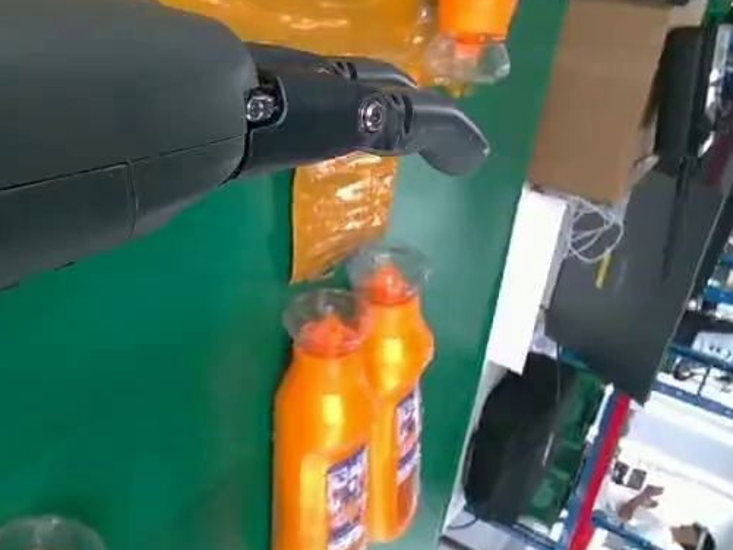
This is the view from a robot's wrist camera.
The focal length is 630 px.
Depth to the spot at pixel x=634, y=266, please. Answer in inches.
39.3 inches
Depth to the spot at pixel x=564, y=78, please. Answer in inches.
28.1 inches
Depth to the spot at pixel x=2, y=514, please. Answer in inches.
11.3 inches
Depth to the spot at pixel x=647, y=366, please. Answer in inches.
39.5 inches
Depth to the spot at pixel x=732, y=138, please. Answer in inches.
49.8 inches
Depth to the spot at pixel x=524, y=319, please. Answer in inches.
35.1 inches
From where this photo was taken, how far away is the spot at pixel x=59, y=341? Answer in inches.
11.3 inches
